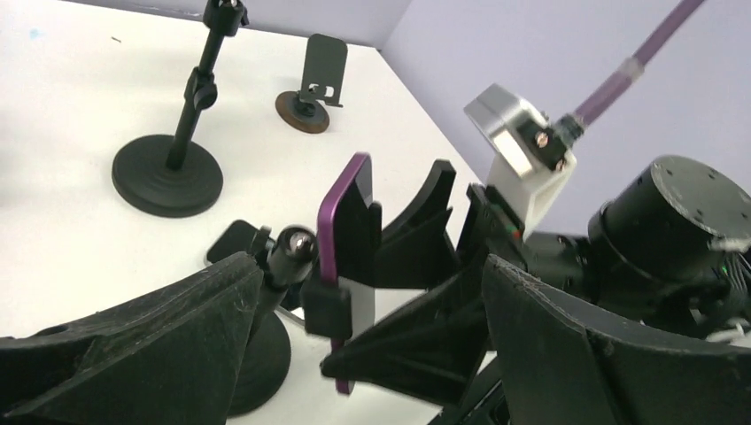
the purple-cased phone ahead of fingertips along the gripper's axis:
56 mm
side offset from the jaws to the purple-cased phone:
9 mm to the left
